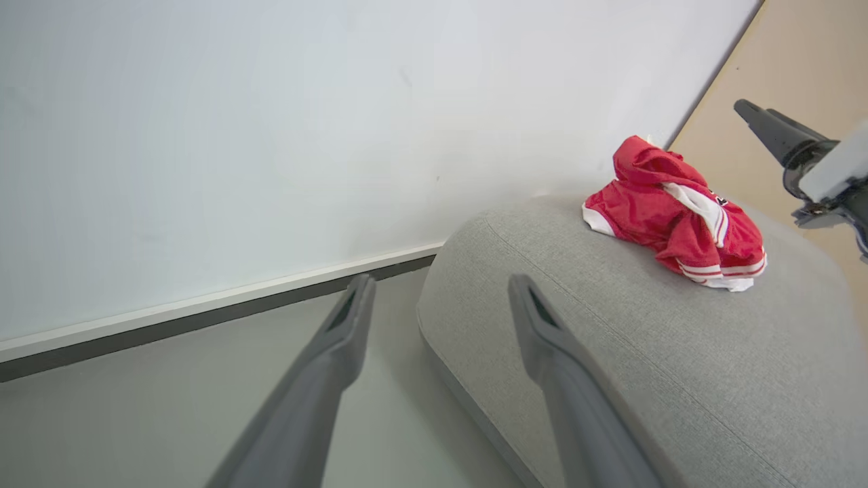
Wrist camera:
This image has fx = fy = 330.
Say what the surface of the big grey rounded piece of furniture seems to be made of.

Woven fabric

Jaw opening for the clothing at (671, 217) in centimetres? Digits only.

11.5

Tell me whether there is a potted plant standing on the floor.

No, there isn't.

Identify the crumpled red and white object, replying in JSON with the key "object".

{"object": "piece of clothing"}

